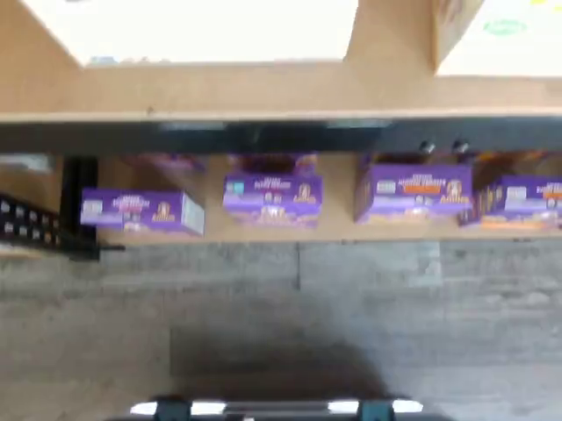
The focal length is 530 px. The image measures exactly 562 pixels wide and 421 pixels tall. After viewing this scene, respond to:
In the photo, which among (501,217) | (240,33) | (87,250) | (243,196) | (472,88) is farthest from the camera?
(87,250)

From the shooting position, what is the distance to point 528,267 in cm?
98.9

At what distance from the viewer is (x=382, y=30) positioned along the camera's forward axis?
0.290 meters

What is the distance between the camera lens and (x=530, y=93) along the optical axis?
284 mm

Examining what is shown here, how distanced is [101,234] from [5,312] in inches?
10.05

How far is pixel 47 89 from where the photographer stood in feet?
0.946

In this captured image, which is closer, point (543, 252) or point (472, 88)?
point (472, 88)

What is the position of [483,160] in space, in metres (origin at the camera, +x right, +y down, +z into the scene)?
(0.351, -0.107, 0.958)

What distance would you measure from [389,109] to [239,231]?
2.244 feet

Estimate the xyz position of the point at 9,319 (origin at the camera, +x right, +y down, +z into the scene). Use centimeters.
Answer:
(-52.6, 18.8, 100.4)

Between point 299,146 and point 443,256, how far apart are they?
0.725m

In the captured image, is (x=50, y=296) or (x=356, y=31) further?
(x=50, y=296)

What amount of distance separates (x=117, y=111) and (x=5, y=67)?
6.7 cm

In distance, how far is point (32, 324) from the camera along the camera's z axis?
1002 millimetres

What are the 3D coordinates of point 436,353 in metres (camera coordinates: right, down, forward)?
(0.271, 0.243, 0.973)

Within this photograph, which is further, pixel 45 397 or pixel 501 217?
pixel 45 397

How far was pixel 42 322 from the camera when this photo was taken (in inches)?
39.46

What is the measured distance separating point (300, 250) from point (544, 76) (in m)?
0.742

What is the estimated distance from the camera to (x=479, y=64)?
0.890 ft

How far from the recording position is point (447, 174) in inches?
28.98

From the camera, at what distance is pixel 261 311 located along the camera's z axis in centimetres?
99.3

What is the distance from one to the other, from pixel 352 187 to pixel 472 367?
1.290 feet

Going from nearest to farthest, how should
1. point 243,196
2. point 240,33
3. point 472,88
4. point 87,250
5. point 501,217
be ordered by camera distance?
point 240,33 < point 472,88 < point 243,196 < point 501,217 < point 87,250
